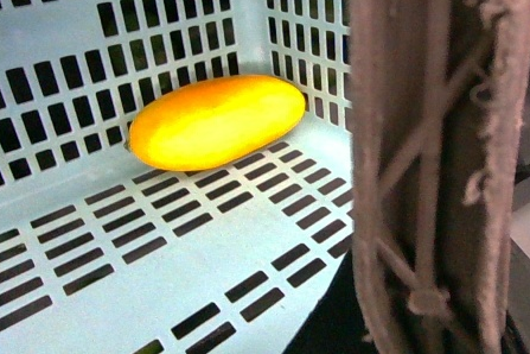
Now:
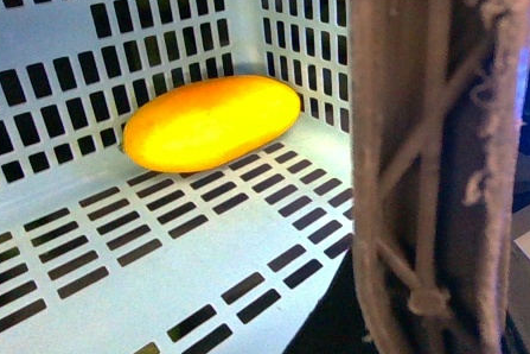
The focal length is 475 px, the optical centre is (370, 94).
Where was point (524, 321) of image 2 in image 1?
on the gripper
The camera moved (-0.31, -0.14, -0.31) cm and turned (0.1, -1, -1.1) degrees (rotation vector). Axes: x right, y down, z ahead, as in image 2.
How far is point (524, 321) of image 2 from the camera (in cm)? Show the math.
Same point in image 1: it moves with the camera, so can't triangulate
Depth by eye ≈ 6.1 cm
